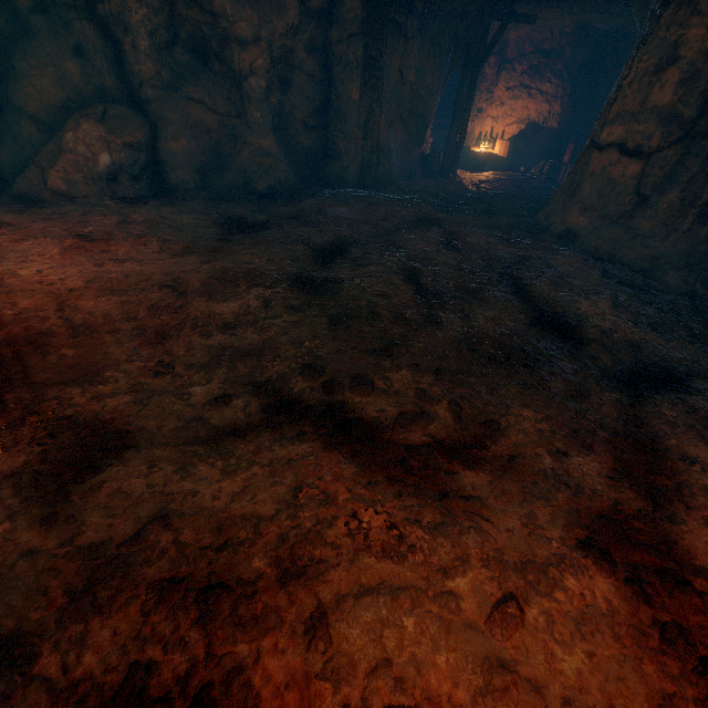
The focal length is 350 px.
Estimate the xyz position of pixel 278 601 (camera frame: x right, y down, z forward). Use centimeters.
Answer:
(-33, 108, 154)

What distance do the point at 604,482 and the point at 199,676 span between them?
258 centimetres

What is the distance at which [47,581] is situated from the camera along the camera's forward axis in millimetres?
1521

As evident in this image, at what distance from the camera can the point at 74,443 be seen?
222 cm

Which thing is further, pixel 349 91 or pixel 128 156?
pixel 349 91

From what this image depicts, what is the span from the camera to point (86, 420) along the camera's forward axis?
2387 mm

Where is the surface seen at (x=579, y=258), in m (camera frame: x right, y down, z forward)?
(3.87, -1.65, 6.09)

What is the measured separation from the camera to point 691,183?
558cm

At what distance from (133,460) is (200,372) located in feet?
2.90

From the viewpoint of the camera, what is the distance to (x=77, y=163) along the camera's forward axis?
19.9 ft

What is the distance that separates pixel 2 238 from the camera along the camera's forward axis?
15.0 ft

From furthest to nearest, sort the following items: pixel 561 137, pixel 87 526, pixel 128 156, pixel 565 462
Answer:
pixel 561 137
pixel 128 156
pixel 565 462
pixel 87 526

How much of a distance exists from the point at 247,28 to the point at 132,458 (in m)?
8.27

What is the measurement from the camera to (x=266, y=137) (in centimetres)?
795

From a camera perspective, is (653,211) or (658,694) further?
(653,211)

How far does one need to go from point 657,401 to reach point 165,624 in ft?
13.0

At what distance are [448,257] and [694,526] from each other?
4.34 metres

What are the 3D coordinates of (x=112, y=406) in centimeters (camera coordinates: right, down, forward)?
(-170, 37, 249)

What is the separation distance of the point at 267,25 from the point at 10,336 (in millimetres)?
7618

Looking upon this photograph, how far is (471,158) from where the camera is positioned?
15.0 m

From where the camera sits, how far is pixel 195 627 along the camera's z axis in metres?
1.43

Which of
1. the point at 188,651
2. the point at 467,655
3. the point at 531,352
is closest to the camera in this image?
the point at 188,651

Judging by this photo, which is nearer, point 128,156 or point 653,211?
point 653,211
